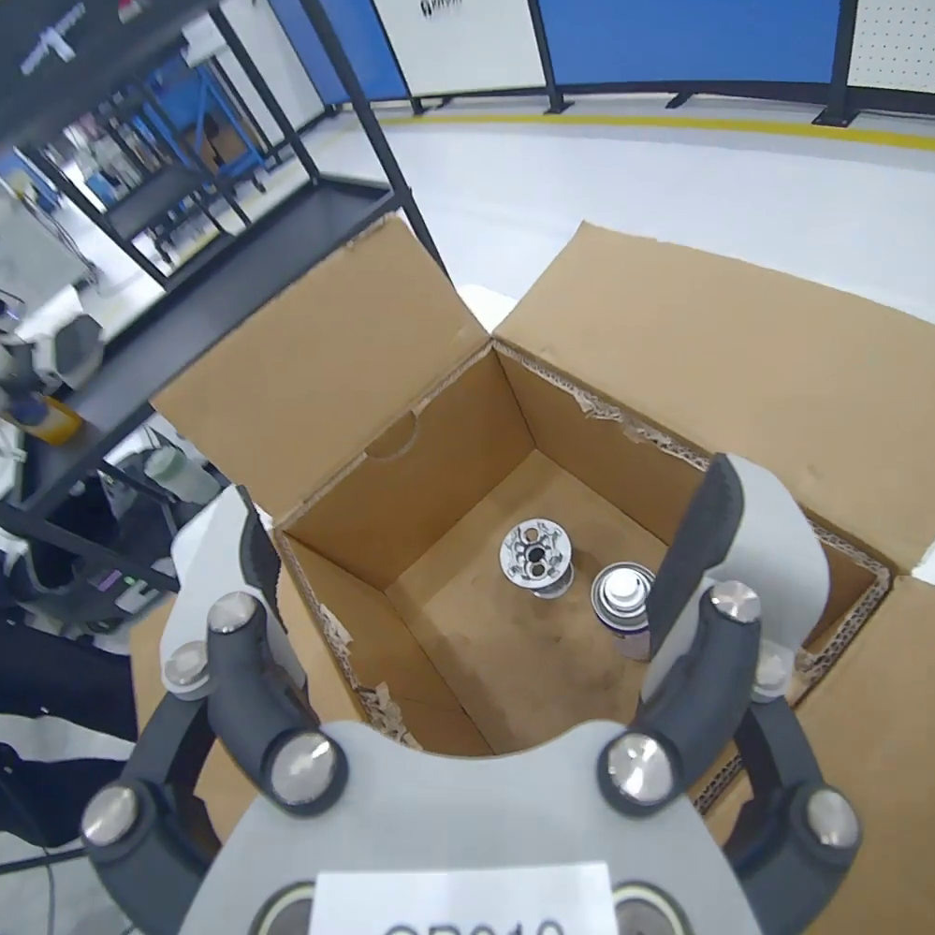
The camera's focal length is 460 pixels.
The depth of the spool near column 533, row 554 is 37cm.
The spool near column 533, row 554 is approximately 6cm in width.
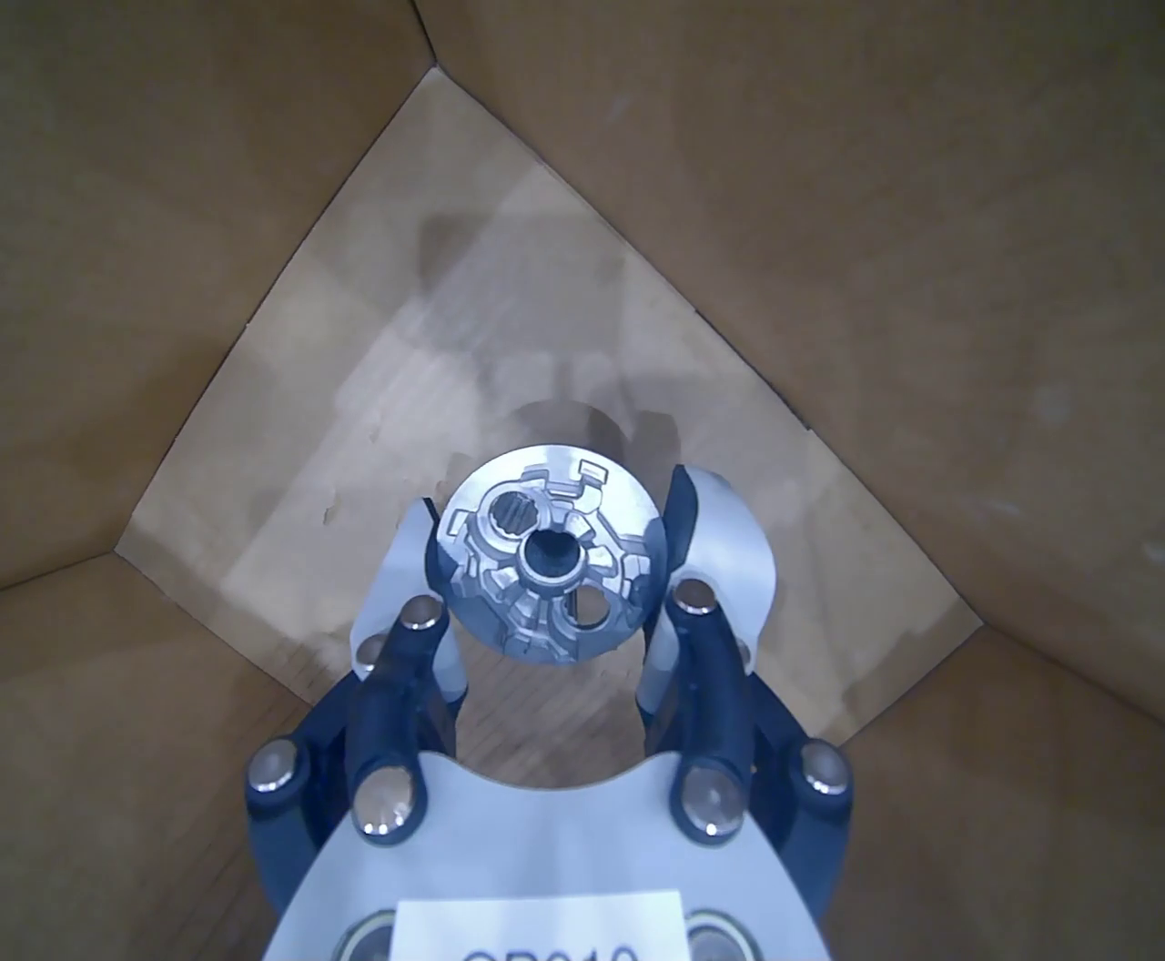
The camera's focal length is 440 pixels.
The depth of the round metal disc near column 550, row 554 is 10cm.
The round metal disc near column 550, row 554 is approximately 5cm in width.
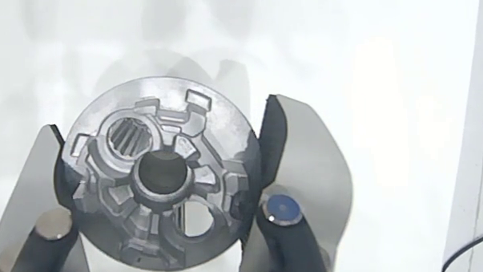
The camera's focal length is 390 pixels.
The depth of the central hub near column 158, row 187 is 10cm.
